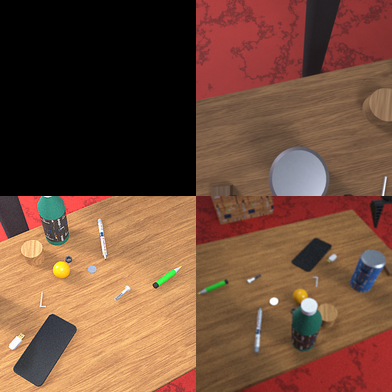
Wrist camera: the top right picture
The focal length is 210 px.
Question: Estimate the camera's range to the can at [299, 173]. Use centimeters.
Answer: 23.0 centimeters

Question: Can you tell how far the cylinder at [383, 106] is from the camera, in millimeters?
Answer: 334 millimeters

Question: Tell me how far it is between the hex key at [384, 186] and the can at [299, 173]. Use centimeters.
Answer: 18.2 centimeters

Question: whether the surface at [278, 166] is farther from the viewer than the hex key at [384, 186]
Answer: No

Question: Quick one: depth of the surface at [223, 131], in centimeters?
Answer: 36.5 centimeters

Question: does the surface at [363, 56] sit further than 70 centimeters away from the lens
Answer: Yes

